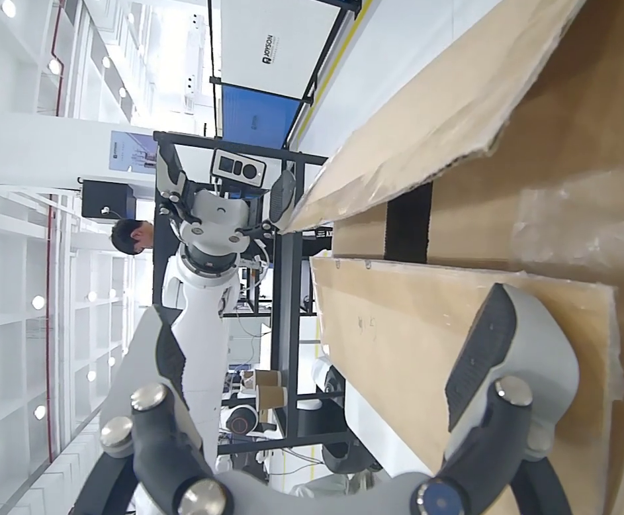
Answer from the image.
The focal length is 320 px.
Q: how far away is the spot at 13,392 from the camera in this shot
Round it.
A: 377 centimetres
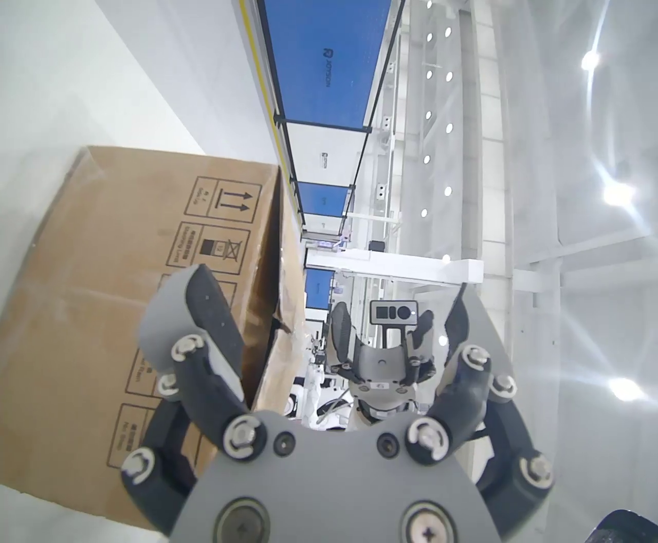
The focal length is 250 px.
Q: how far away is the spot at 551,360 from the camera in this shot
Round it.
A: 377 centimetres
